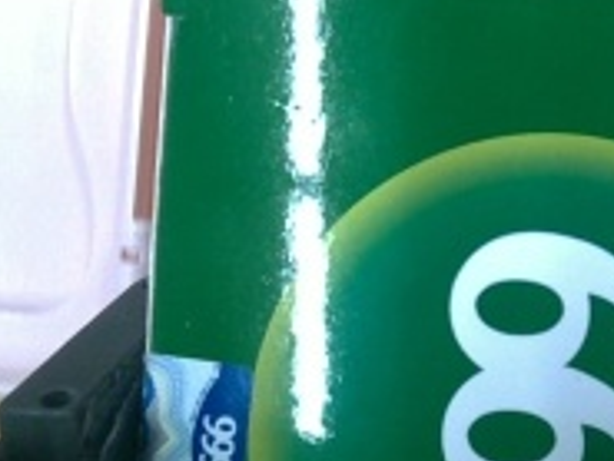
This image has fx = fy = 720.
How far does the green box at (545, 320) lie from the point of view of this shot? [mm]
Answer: 68 mm
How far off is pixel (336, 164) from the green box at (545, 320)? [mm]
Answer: 26 mm
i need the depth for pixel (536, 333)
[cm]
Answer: 6.8 cm
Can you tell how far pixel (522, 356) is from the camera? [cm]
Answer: 6.8 cm
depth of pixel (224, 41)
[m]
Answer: 0.075 m
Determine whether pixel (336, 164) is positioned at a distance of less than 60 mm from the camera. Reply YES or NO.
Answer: NO
